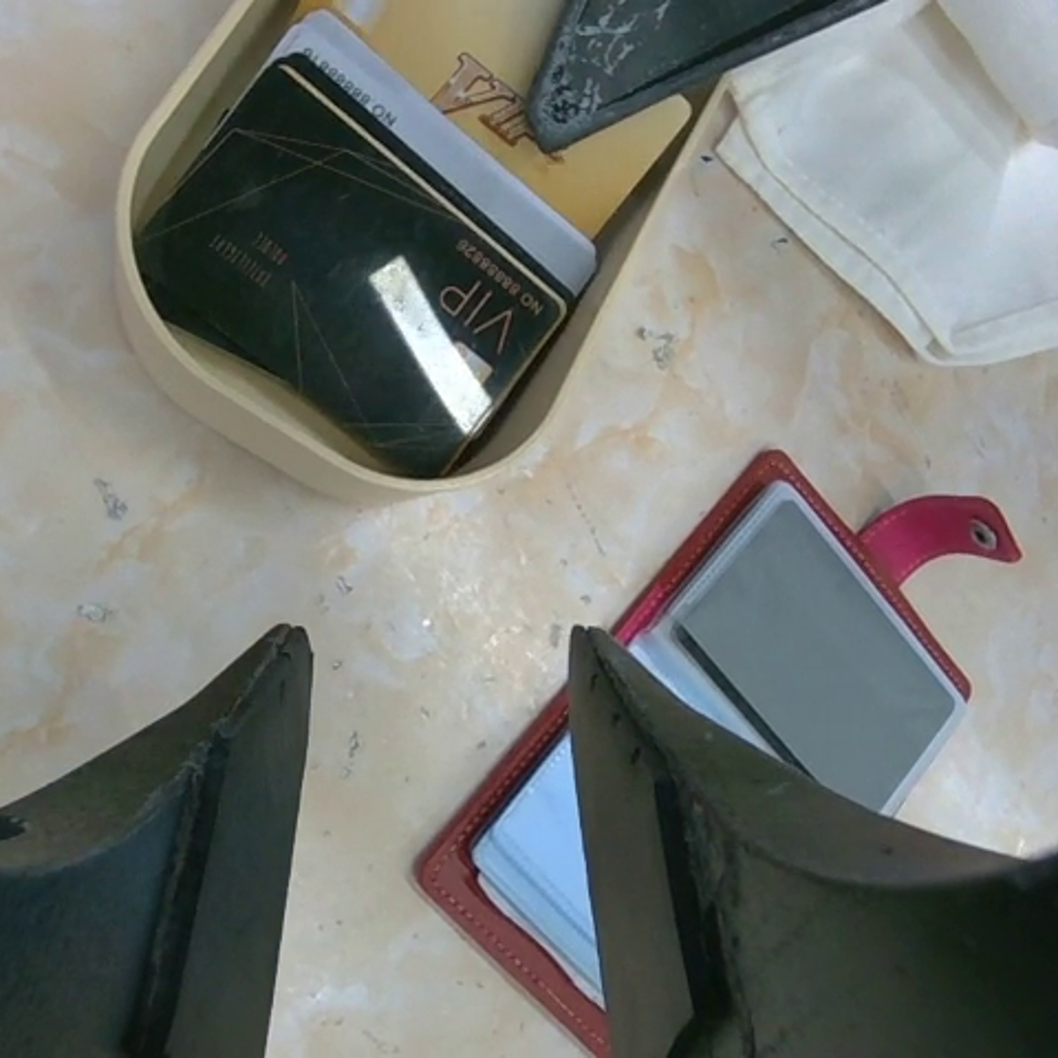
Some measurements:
Not the pixel distance, the real one: how far is the white cloth at pixel <995, 232> from the black card at pixel <320, 258>?

Close to 22.4 centimeters.

Exceeds 15 centimeters in width: the black card at pixel <320, 258>?

no

Which one is closer to the lens, the white cloth at pixel <995, 232> or the black card at pixel <320, 258>, in this image?

the black card

Estimate the actual length of the black card at pixel <320, 258>.

8.9 centimeters or so.

